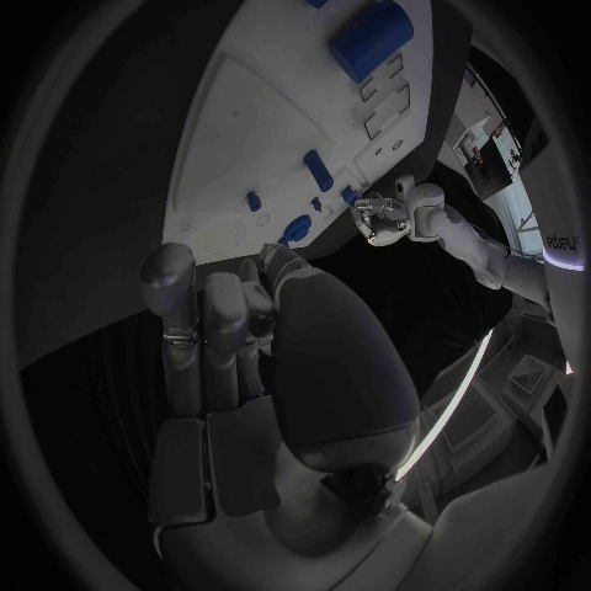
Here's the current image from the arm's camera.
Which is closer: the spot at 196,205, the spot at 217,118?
spot at 217,118
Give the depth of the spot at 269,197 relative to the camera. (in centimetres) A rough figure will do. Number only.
18
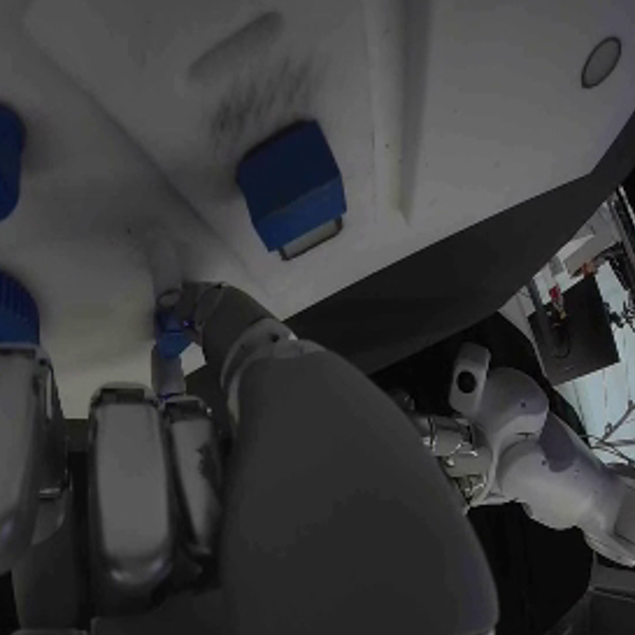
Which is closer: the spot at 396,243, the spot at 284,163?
spot at 284,163
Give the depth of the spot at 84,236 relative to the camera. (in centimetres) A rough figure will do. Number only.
7
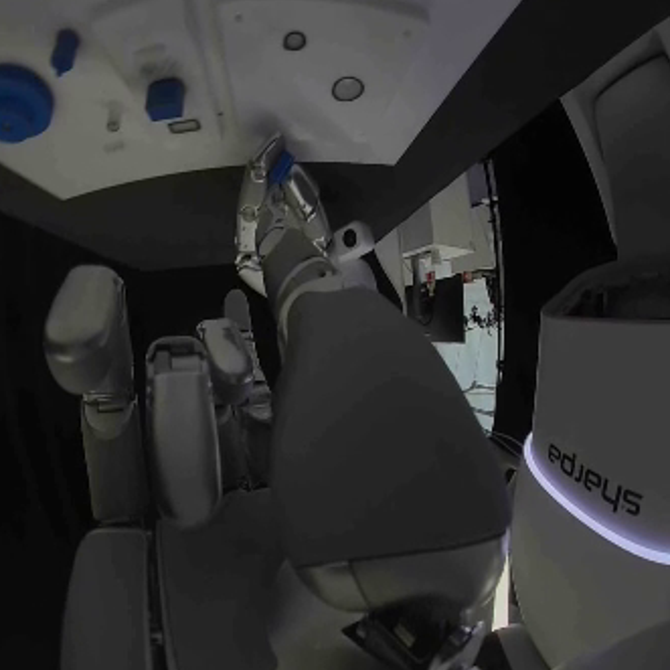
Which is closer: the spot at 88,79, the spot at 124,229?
spot at 88,79
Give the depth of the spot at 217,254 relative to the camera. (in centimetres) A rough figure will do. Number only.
51
